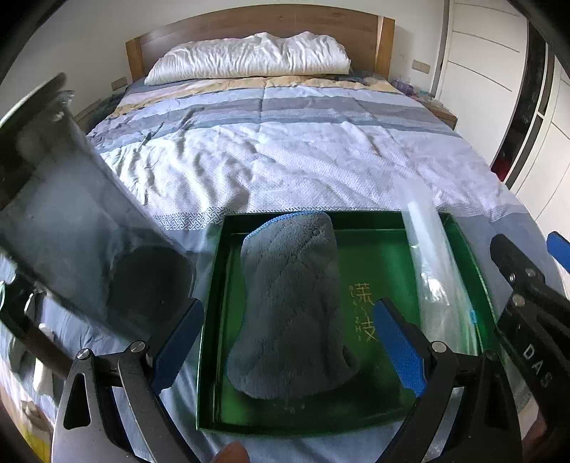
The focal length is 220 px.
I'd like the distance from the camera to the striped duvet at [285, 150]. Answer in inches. 14.8 inches
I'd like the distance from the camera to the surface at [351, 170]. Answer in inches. 13.2 inches
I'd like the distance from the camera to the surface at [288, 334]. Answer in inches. 5.6 inches
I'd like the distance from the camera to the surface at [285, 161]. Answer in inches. 13.9 inches
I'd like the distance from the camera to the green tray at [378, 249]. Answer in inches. 9.6 inches
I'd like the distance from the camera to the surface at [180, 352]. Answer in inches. 3.0 inches
